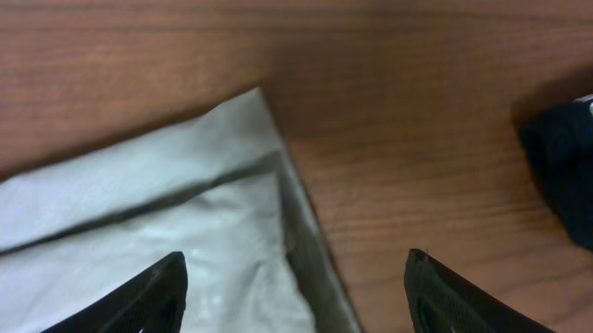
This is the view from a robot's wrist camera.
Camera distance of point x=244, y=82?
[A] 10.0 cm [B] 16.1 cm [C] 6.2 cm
B
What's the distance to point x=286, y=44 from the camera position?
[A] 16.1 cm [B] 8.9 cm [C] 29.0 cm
A
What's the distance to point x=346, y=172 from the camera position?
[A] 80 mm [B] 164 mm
B
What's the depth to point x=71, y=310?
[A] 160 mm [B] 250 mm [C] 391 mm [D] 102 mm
A
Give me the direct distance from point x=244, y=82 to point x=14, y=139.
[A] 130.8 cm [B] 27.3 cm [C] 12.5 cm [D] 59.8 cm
C
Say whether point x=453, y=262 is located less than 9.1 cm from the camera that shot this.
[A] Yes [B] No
B
